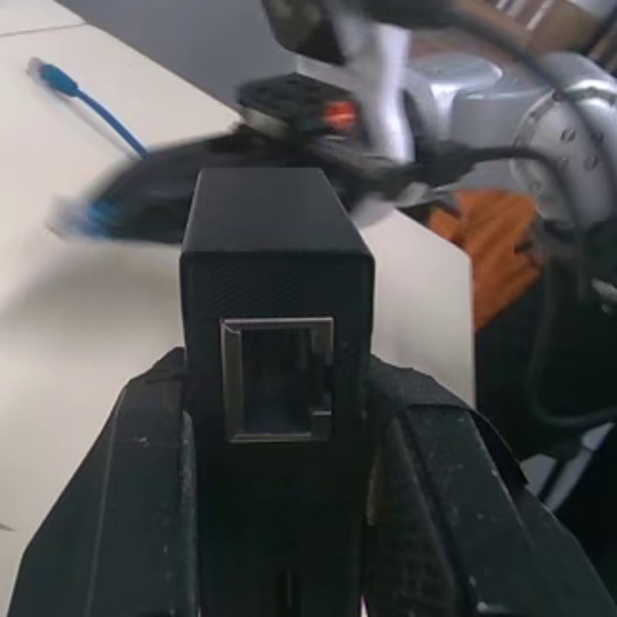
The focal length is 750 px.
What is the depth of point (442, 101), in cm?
30.4
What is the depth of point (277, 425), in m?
0.081
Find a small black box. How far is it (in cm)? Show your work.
Location: (278, 429)
Edge pixels: (193, 428), (364, 428)
Apparent span = 364 - 193 = 171 px
Physical span ≈ 1.8 cm
Distance from the camera = focal length * physical span / apparent span = 750 * 1.8 / 171 = 7.9 cm
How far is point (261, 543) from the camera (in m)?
0.085
